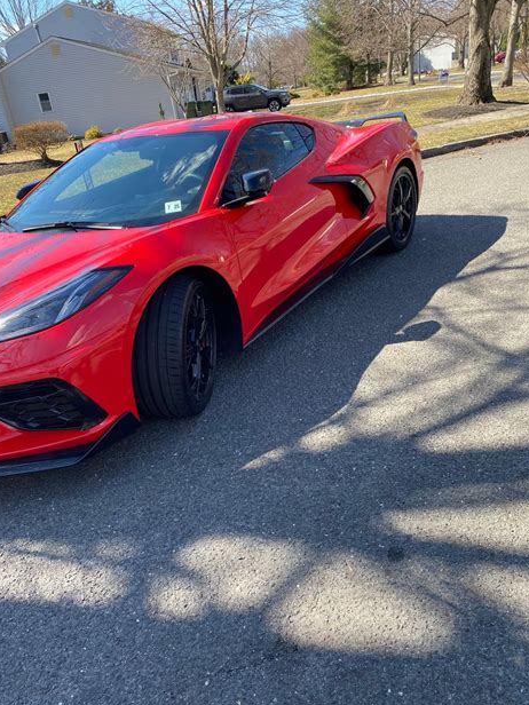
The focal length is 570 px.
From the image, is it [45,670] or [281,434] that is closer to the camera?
[45,670]

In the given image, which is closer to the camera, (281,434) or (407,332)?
(281,434)

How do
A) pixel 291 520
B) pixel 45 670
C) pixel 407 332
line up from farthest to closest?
1. pixel 407 332
2. pixel 291 520
3. pixel 45 670

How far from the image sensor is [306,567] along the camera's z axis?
2.10 meters

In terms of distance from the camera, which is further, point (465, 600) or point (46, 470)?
point (46, 470)

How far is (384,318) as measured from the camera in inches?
162

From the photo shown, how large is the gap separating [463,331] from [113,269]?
7.51 ft

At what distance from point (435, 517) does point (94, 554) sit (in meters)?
1.36

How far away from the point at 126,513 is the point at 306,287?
2.02m

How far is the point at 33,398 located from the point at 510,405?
2.27 m

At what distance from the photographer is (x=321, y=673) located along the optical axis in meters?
1.73

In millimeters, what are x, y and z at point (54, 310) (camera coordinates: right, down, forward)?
(-907, -181, 2479)

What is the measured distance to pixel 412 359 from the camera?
3.49 m

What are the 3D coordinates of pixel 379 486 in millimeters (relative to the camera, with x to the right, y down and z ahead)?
(490, 573, 2441)

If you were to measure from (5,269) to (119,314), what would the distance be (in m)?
0.73

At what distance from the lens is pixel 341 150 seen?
4.58 m

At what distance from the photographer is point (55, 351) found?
2.39 m

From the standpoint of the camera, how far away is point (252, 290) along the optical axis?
3.37 metres

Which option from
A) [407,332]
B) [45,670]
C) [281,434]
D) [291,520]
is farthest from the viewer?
[407,332]

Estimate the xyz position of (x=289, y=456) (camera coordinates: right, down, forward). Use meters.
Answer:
(0.12, 0.49, 2.72)

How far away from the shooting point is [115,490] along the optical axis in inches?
104

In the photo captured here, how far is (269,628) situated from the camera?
1.89 metres

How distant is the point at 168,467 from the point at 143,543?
488mm
